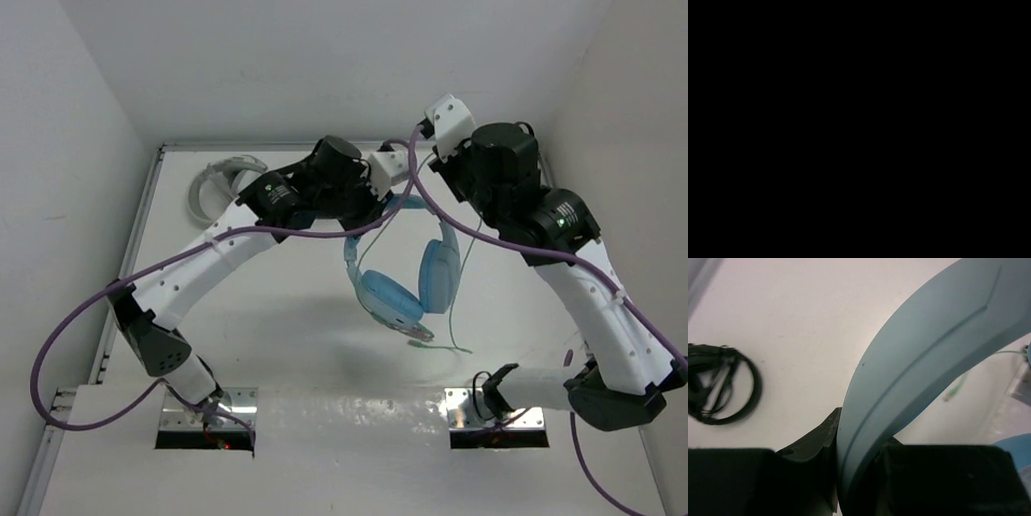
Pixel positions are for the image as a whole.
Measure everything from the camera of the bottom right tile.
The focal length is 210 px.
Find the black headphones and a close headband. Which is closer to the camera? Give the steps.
Black headphones: at (720, 381), depth ≈ 46.0 cm
Close headband: at (918, 365), depth ≈ 6.3 cm
Comparison: 6.3 < 46.0
Closer: close headband
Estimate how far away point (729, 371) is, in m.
0.46
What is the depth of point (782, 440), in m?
0.45
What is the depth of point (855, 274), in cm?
46.2
